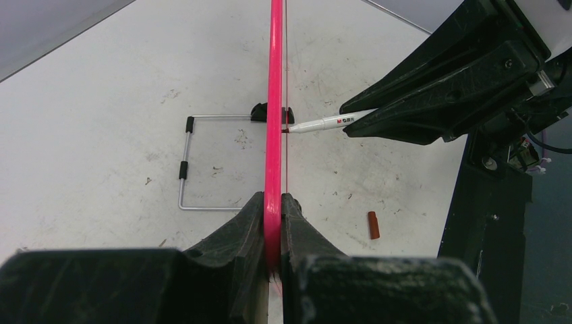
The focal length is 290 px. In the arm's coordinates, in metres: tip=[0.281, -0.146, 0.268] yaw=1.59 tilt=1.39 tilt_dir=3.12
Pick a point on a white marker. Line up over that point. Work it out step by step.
White marker: at (340, 121)
Going straight down, the gripper lands at: (242, 274)
Error right in the picture ≈ 0.056 m
Error up in the picture ≈ 0.084 m
Picture right, in the arm's axes = (cos(yaw), sin(yaw)) = (cos(1.59), sin(1.59)) = (-0.019, 1.000)
Picture up, in the arm's axes = (-sin(yaw), cos(yaw)) = (-1.000, -0.019)
Move = error right × picture right + error up × picture up = 0.056 × (-0.019, 1.000) + 0.084 × (-1.000, -0.019) = (-0.085, 0.054) m
New position = tip + move = (0.281, -0.146) + (-0.085, 0.054) = (0.196, -0.092) m
Length of the move = √((-0.085)² + 0.054²) = 0.101 m
Lined up to begin with (within 0.02 m)? 0.101 ≥ 0.02, so no
